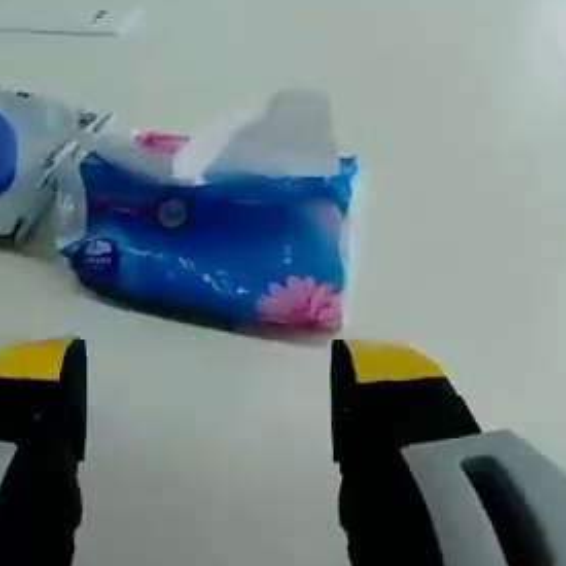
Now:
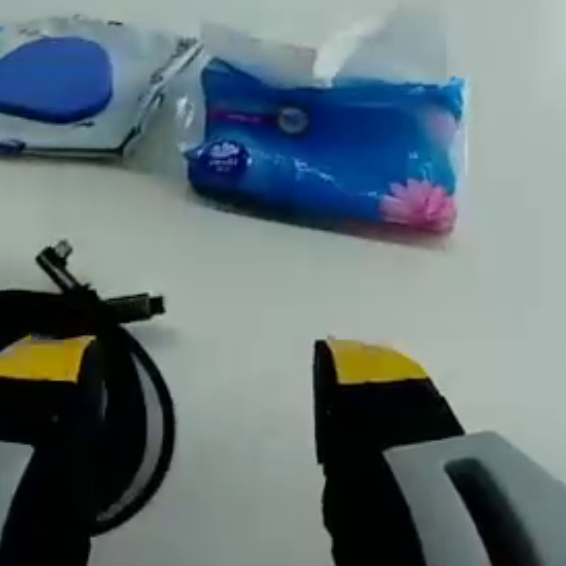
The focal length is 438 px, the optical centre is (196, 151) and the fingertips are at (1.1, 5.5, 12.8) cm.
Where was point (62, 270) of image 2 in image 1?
out of view
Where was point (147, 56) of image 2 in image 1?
[51, 132]
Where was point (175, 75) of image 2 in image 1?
[63, 162]
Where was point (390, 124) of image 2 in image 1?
[269, 219]
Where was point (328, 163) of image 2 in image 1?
[207, 259]
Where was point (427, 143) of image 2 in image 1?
[310, 237]
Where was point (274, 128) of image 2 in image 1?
[154, 222]
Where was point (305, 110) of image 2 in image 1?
[186, 203]
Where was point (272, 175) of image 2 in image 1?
[145, 274]
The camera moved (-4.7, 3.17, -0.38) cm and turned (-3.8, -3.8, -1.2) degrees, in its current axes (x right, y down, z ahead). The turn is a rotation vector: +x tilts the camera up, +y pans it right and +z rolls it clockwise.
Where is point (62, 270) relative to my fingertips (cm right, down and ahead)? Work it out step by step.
In image 1: out of view, so can't triangulate
Depth: about 18.4 cm
Right of the camera: about -6.0 cm
Down from the camera: about 5.4 cm
Offset = (right, down, depth) - fingertips = (-6.0, 5.4, 18.4) - (1.1, 5.5, 12.8) = (-7.1, -0.1, 5.6) cm
Would closing now pinch that exact spot? no
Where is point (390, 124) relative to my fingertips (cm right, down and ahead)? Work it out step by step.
In image 1: (269, 219)
Lens distortion: too large to triangulate
Depth: about 19.0 cm
Right of the camera: about 9.0 cm
Down from the camera: about -1.2 cm
Offset = (right, down, depth) - fingertips = (9.0, -1.2, 19.0) - (1.1, 5.5, 12.8) = (7.9, -6.7, 6.2) cm
Would closing now pinch that exact spot? no
